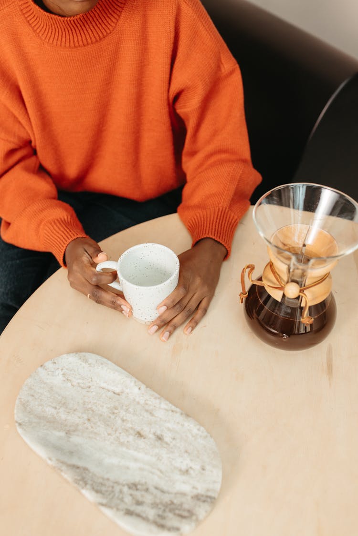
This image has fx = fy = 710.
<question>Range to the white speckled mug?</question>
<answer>approx. 102.2 cm</answer>
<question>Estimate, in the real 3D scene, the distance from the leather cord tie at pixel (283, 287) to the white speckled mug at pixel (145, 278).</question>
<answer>approx. 21.1 cm</answer>
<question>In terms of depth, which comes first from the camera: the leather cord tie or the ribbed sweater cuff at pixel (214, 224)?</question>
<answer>the leather cord tie</answer>
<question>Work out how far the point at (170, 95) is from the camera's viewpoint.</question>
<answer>approx. 123.4 cm</answer>
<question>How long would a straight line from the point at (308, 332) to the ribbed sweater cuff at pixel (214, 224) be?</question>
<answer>approx. 26.8 cm</answer>
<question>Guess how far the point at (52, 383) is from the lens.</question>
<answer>approx. 94.4 cm</answer>
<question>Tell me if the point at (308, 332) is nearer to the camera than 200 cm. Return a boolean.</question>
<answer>true</answer>
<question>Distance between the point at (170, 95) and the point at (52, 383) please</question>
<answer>approx. 55.9 cm</answer>
